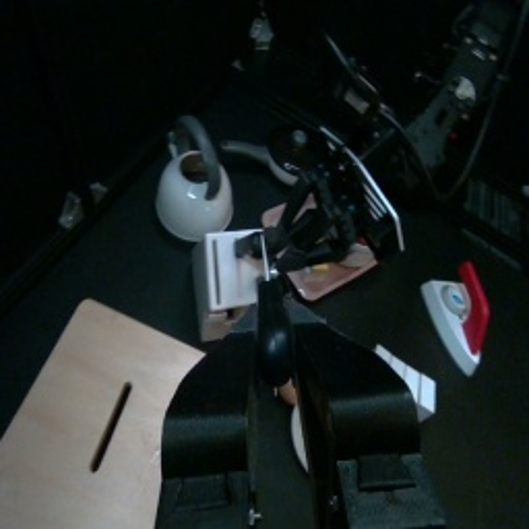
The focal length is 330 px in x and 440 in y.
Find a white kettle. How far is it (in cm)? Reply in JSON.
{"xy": [193, 197], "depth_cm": 48.0}
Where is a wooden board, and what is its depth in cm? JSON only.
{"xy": [50, 472], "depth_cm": 24.5}
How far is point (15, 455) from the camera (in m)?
0.245
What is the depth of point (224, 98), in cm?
68.3
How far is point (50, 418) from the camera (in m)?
0.260
